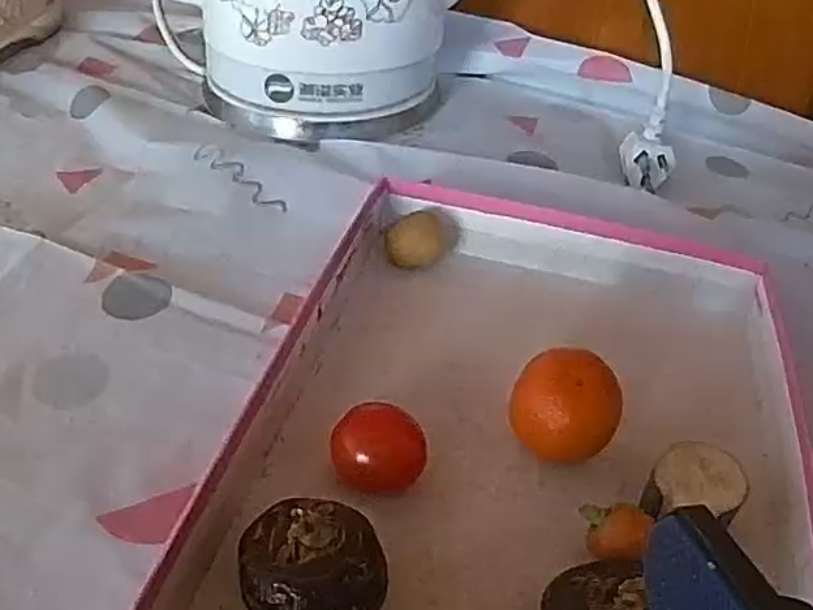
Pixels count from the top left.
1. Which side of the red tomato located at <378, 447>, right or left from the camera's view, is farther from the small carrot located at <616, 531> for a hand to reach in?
left
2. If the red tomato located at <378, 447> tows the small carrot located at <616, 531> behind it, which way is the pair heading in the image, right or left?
left
